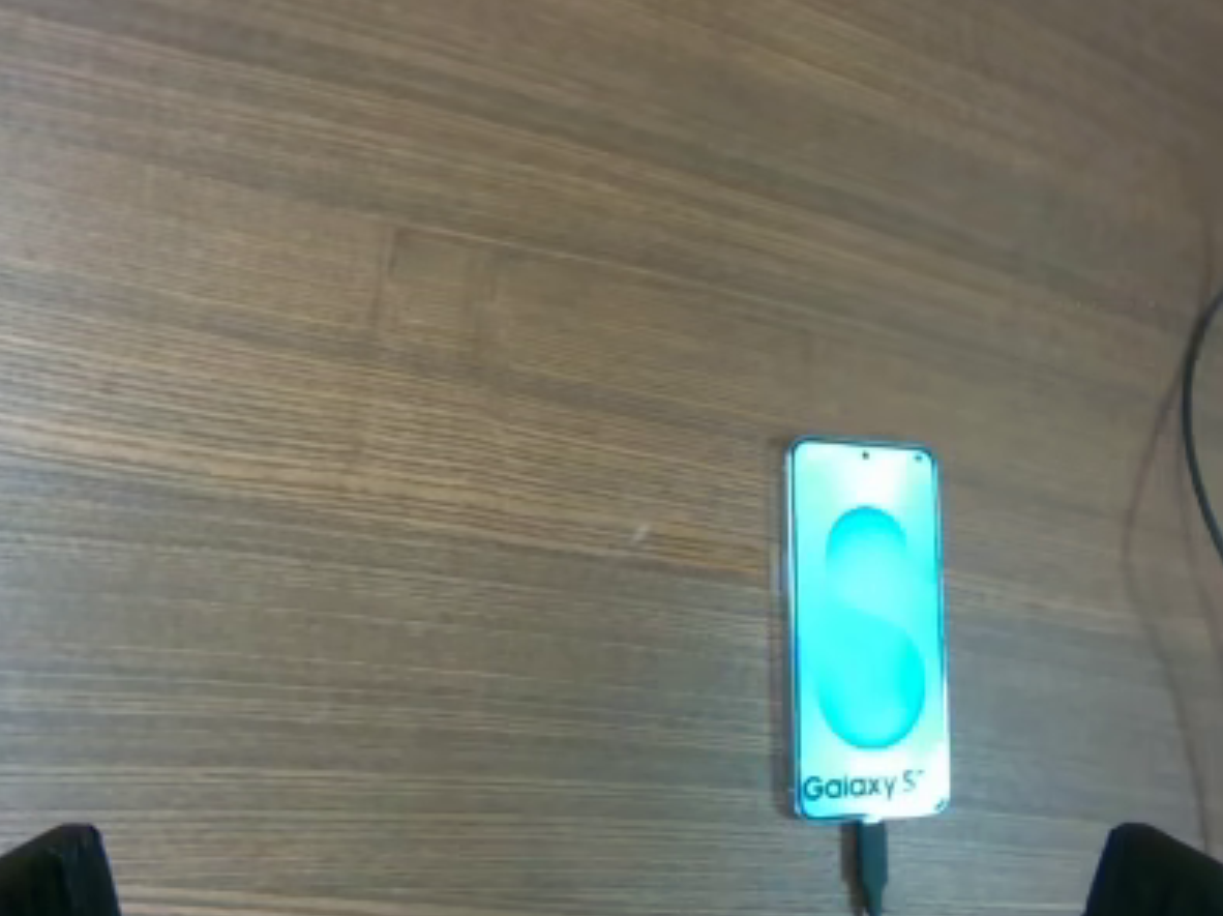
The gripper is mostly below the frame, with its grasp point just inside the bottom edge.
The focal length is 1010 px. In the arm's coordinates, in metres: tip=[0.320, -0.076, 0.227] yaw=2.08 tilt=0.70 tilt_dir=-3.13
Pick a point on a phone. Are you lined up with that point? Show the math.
Phone: pixel (867, 600)
Where the gripper would land if it went straight down: (320, 729)
Offset right in the image ≈ 0.204 m
Offset up in the image ≈ 0.048 m
Image right, in the arm's axes = (cos(yaw), sin(yaw)) = (cos(2.08), sin(2.08)) = (-0.487, 0.873)
Image up, in the arm's axes = (-sin(yaw), cos(yaw)) = (-0.873, -0.487)
Move = offset right × image right + offset up × image up = 0.204 × (-0.487, 0.873) + 0.048 × (-0.873, -0.487) = (-0.141, 0.155) m
Target = tip + move = (0.320, -0.076) + (-0.141, 0.155) = (0.179, 0.079) m
Distance to move = √((-0.141)² + 0.155²) = 0.210 m
Lined up (within 0.02 m)? 0.210 ≥ 0.02, so no
